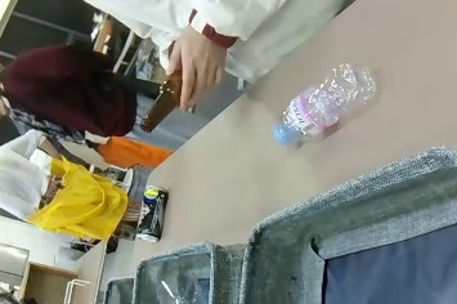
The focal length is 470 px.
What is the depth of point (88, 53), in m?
2.315
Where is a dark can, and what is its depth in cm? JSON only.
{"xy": [149, 211], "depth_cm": 112.1}
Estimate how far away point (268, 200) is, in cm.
68.5
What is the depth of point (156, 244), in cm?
113.3
